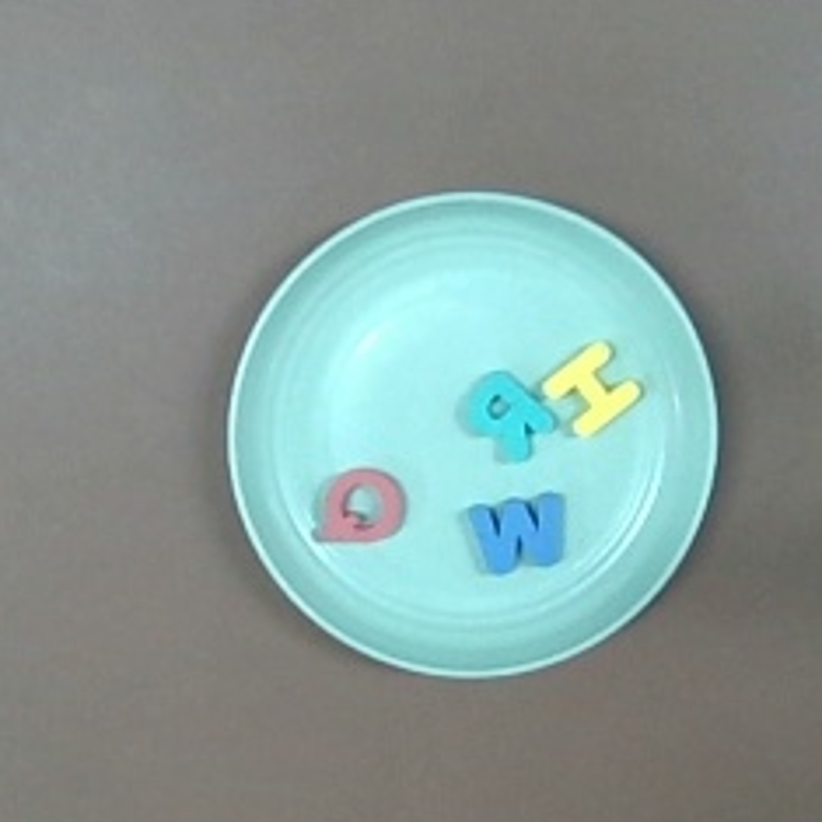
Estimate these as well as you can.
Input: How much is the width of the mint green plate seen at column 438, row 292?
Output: 7.8 inches.
